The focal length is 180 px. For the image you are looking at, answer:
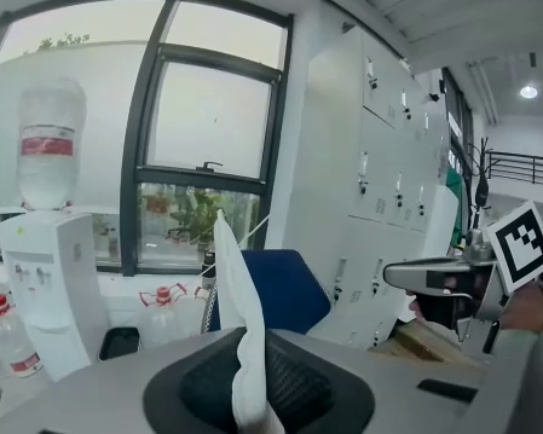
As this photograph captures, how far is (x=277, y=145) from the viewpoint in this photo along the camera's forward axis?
131.3 cm

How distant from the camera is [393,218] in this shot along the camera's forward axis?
0.892 meters

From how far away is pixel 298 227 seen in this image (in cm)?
101.0

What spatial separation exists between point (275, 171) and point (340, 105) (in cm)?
65.3

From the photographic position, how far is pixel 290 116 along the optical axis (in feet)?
3.940

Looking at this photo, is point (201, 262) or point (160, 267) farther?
point (201, 262)

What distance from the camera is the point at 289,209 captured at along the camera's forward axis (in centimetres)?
110.9

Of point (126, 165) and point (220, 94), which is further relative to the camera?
point (220, 94)

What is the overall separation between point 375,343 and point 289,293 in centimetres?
114.0

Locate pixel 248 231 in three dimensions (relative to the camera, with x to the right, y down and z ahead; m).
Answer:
(-0.180, 0.113, 1.424)

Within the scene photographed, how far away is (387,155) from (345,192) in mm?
324

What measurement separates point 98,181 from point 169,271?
80.0 cm

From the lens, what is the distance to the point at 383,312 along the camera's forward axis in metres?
1.054

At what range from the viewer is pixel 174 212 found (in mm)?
1165

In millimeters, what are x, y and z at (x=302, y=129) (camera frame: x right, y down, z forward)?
(191, -519, 1054)

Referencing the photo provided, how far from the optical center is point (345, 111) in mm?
756

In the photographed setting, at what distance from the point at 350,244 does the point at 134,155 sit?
4.211 ft

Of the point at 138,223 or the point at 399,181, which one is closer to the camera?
the point at 399,181

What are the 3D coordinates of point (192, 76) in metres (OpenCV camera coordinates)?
(-0.509, -0.986, 1.044)

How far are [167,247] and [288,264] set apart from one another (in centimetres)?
98.8

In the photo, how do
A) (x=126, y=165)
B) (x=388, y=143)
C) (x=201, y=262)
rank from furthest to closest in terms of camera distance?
(x=201, y=262), (x=126, y=165), (x=388, y=143)

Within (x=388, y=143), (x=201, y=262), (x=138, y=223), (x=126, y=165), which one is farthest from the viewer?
(x=201, y=262)

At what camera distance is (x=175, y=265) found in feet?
3.905
